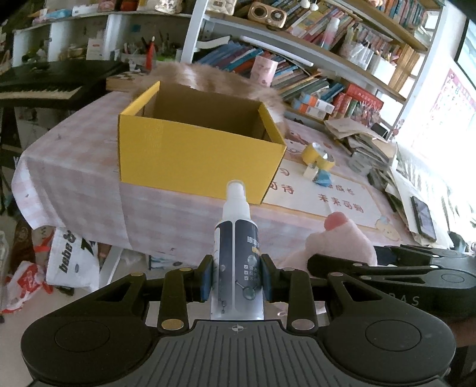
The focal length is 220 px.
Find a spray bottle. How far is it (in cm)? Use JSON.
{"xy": [237, 293], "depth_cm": 11.3}
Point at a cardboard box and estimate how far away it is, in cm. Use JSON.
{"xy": [182, 139], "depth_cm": 27.5}
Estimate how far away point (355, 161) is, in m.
0.633
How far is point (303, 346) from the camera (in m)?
0.050
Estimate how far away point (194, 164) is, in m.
0.304
